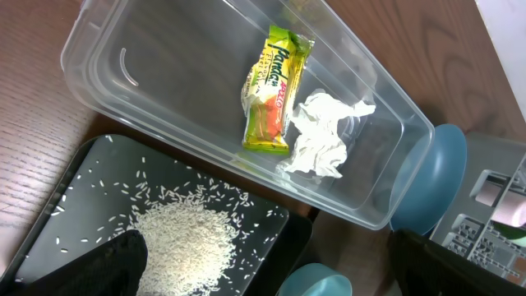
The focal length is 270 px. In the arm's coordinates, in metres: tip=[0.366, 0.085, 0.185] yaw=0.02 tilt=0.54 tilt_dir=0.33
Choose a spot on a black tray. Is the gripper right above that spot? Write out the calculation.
Black tray: pixel (107, 160)
Spot straight below the gripper: (167, 133)
Offset right in the picture ≈ -0.051 m
Offset up in the picture ≈ -0.022 m
Picture right, in the arm's axes = (cos(yaw), sin(yaw)) = (cos(0.02), sin(0.02)) = (1.000, 0.020)
Picture up, in the arm's axes = (-sin(yaw), cos(yaw)) = (-0.020, 1.000)
Move = offset right × picture right + offset up × picture up = -0.051 × (1.000, 0.020) + (-0.022) × (-0.020, 1.000) = (-0.051, -0.023) m
Goal = tip + move = (0.366, 0.085) + (-0.051, -0.023) = (0.315, 0.062) m
Length of the move = √((-0.051)² + (-0.023)²) = 0.056 m
Lined up (within 0.02 m)? 0.056 ≥ 0.02, so no
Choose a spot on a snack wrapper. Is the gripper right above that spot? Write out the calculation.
Snack wrapper: pixel (271, 86)
Spot straight below the gripper: (167, 133)
Offset right in the picture ≈ 0.092 m
Offset up in the picture ≈ 0.041 m
Picture right, in the arm's axes = (cos(yaw), sin(yaw)) = (cos(0.02), sin(0.02)) = (1.000, 0.020)
Picture up, in the arm's axes = (-sin(yaw), cos(yaw)) = (-0.020, 1.000)
Move = offset right × picture right + offset up × picture up = 0.092 × (1.000, 0.020) + 0.041 × (-0.020, 1.000) = (0.091, 0.043) m
Goal = tip + move = (0.366, 0.085) + (0.091, 0.043) = (0.457, 0.128) m
Length of the move = √(0.091² + 0.043²) = 0.101 m
Lined up (within 0.02 m)? 0.101 ≥ 0.02, so no
